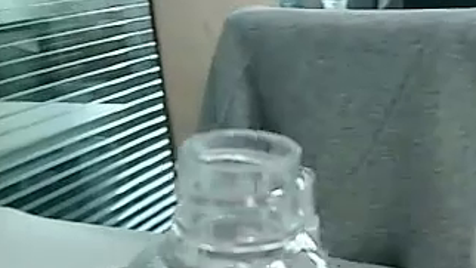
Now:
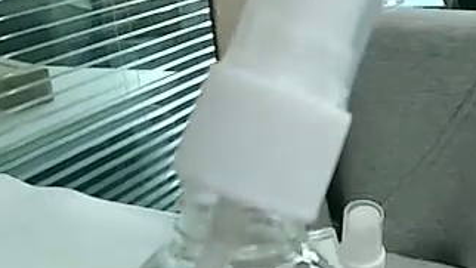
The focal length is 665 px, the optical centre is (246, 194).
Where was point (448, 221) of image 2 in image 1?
[390, 223]
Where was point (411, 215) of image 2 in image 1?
[353, 219]
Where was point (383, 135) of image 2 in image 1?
[321, 136]
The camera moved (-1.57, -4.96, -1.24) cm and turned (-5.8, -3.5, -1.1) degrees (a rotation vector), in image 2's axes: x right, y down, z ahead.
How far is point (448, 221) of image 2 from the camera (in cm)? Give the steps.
Same point in image 1: (390, 223)
Lens distortion: small
Without the rotation = (390, 223) rotated by (5.8, 3.5, 1.1) degrees = (433, 159)
Parallax in y = 159 - 221 = -62 px
Pixels from centre = 159 - 194 = -35 px
Depth = (focal length * move down - pixels from centre * move ahead) / parallax = (665 * (-4.96) - (-35) * (-1.24)) / (-62) = (-3298.4 - 43.4) / (-62) = -3341.8 / (-62) = 53.9 cm
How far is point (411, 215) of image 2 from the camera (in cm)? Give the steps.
Same point in image 1: (353, 219)
Lens distortion: small
Without the rotation = (353, 219) rotated by (5.8, 3.5, 1.1) degrees = (395, 154)
Parallax in y = 154 - 215 = -61 px
Pixels from centre = 154 - 194 = -40 px
Depth = (focal length * move down - pixels from centre * move ahead) / parallax = (665 * (-4.96) - (-40) * (-1.24)) / (-61) = (-3298.4 - 49.6) / (-61) = -3348 / (-61) = 54.9 cm
